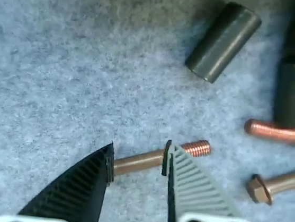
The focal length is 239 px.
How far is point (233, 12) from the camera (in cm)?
10.6
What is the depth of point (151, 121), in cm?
13.7
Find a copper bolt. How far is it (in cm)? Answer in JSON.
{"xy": [139, 161], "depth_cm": 14.5}
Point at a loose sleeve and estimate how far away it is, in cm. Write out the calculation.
Location: (223, 41)
Opposite edges: (207, 30), (237, 53)
Size in pixels = sqrt((237 - 207)^2 + (53 - 30)^2) = 38 px
True size ≈ 1.7 cm
Depth = focal length * true size / size in pixels = 239 * 1.7 / 38 = 10.7 cm
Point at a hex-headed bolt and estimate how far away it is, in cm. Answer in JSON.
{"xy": [268, 186], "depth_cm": 14.7}
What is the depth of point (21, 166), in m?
0.15
